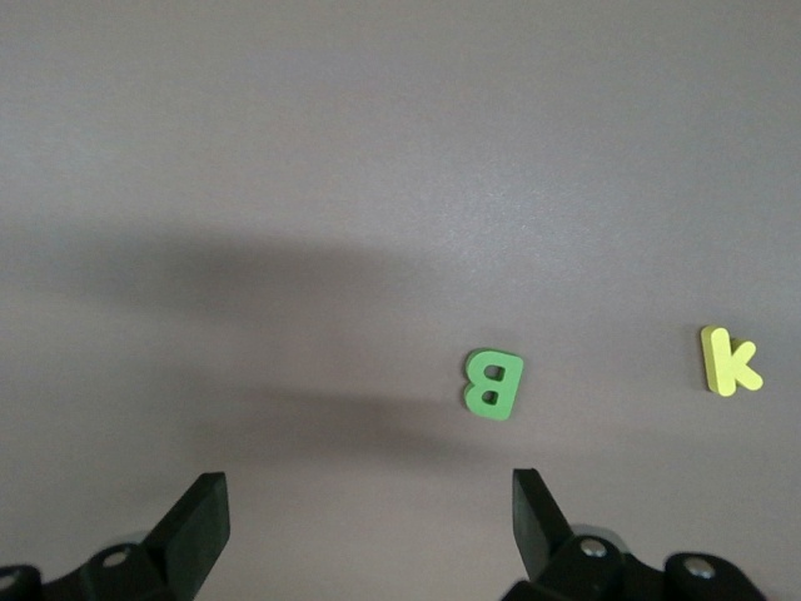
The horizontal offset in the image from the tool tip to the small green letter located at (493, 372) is 5.4 centimeters right.
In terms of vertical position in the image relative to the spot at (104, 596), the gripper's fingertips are further up.
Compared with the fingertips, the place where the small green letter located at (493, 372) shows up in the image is higher.
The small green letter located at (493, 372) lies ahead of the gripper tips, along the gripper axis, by 6.6 centimeters.
